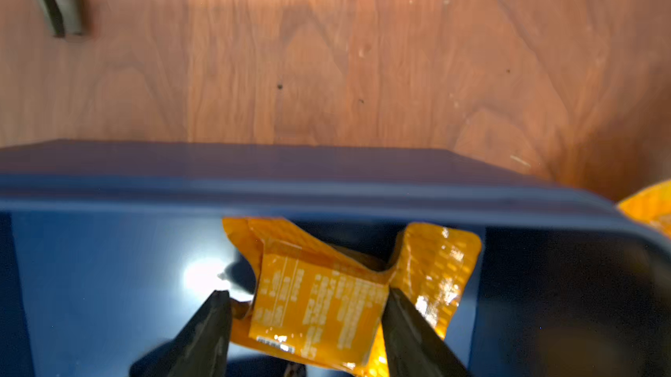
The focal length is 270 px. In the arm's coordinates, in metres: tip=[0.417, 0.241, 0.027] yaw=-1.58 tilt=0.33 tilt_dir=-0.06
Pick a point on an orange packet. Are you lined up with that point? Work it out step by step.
Orange packet: at (323, 303)
Spot straight below the gripper: (313, 307)
Error right in the image: about 0.003 m
Error up in the image: about 0.012 m
Image right, in the arm's axes = (cos(yaw), sin(yaw)) = (cos(-1.58), sin(-1.58)) = (-0.009, -1.000)
Image up, in the arm's axes = (-sin(yaw), cos(yaw)) = (1.000, -0.009)
Move = error right * image right + error up * image up = 0.003 * (-0.009, -1.000) + 0.012 * (1.000, -0.009) = (0.012, -0.003) m
Goal = tip + move = (0.417, 0.241) + (0.012, -0.003) = (0.429, 0.238) m
Distance to move = sqrt(0.012^2 + (-0.003)^2) = 0.012 m
Lined up (within 0.02 m)? 0.012 < 0.02, so yes
